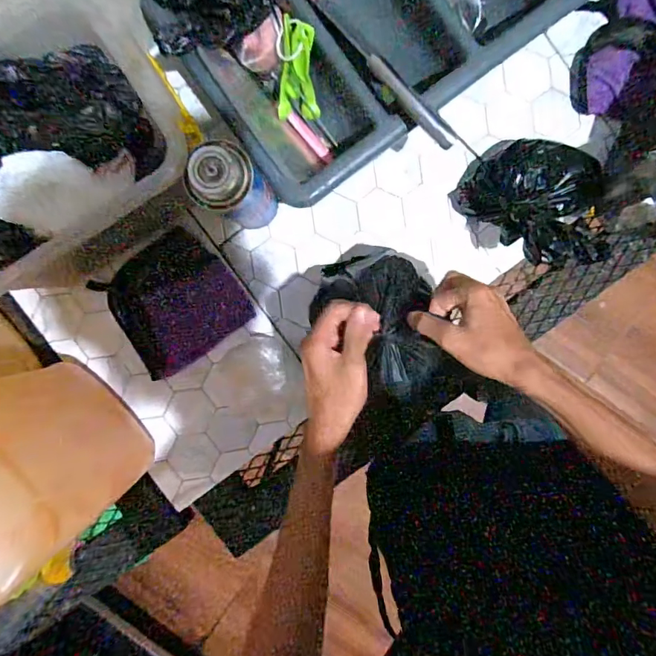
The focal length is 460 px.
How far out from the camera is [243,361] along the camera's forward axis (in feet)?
2.045

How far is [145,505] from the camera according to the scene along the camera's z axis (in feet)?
2.123

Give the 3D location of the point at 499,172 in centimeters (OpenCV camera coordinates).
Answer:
(20.4, -18.5, 53.2)

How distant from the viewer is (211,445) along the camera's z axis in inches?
24.54

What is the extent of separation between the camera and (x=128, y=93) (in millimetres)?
451

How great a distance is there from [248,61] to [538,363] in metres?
0.473

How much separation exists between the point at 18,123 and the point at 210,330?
296 millimetres

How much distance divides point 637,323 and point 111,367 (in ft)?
4.487

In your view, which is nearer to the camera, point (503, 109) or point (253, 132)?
point (253, 132)

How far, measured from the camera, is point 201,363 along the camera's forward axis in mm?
617

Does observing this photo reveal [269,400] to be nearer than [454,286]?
No

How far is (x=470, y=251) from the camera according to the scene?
587mm

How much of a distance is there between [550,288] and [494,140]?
8.06 inches

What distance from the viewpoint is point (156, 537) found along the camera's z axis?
2.142ft

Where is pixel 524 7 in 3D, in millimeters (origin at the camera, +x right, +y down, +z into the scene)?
(226, -367, 503)

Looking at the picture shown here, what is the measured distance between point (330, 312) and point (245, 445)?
289mm

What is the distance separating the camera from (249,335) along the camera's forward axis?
2.036ft

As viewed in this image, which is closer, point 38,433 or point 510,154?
point 38,433

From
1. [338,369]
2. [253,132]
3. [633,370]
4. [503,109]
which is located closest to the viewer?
[338,369]

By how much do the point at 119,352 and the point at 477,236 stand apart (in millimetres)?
489

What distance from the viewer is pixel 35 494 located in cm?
40.4

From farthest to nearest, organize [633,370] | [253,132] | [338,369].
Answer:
[633,370]
[253,132]
[338,369]

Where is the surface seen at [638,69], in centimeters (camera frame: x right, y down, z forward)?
(37.6, -31.3, 52.7)
